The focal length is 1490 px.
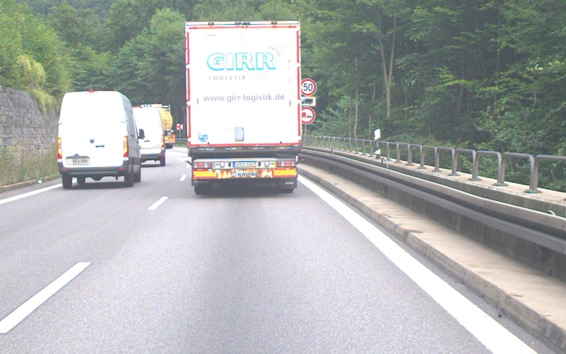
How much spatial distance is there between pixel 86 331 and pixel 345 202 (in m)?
19.6

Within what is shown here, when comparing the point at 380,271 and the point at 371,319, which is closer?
the point at 371,319

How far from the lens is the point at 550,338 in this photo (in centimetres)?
1083

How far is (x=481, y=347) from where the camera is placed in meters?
10.6

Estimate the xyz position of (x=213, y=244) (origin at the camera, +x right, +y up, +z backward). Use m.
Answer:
(-0.92, -0.89, -19.70)

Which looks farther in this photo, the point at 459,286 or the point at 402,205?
the point at 402,205

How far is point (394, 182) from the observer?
3175cm

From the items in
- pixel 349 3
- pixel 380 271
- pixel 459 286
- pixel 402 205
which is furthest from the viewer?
pixel 349 3

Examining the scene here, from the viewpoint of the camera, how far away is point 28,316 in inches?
476

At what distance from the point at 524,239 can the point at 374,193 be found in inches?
627

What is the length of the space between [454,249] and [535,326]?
5761mm

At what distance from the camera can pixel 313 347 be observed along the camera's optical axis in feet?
34.3

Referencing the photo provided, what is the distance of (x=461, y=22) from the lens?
198ft

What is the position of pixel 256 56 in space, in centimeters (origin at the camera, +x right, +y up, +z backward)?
(-58, 260, -3229)

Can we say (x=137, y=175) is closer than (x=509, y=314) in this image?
No

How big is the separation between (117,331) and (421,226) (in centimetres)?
1075

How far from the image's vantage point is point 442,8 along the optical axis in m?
56.9

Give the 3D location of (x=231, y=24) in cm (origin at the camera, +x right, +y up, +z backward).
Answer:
(-113, 328, -3226)

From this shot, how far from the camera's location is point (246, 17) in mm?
32271

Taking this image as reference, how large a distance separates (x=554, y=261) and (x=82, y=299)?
4.41m

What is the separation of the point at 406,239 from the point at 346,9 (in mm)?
44972

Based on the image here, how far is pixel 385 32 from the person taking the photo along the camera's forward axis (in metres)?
66.2

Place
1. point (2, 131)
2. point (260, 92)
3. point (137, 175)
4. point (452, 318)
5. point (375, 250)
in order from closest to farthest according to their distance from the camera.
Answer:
point (452, 318)
point (375, 250)
point (260, 92)
point (137, 175)
point (2, 131)
